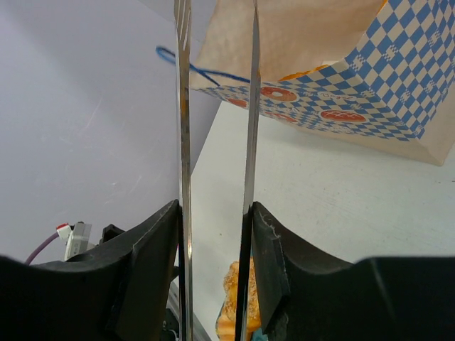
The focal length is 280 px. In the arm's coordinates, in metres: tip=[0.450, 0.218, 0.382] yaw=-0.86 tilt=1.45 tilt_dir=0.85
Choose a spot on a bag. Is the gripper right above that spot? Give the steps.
Bag: at (362, 94)
Where the gripper would land: (431, 277)
Error right in the picture ≈ 0.050 m (as if seen from straight overhead; perspective puts the point's pixel left of the landing spot)
Error up in the picture ≈ 0.127 m
Picture right, in the arm's axes = (cos(yaw), sin(yaw)) = (cos(-0.86), sin(-0.86)) = (0.652, -0.758)
Picture up, in the arm's axes = (-sin(yaw), cos(yaw)) = (0.758, 0.652)
Move = error right × picture right + error up × picture up = 0.050 × (0.652, -0.758) + 0.127 × (0.758, 0.652) = (0.129, 0.045) m
Target = tip + move = (0.450, 0.218) + (0.129, 0.045) = (0.579, 0.263) m
Distance to move = √(0.129² + 0.045²) = 0.137 m
Lined up (within 0.02 m)? 0.137 ≥ 0.02, so no
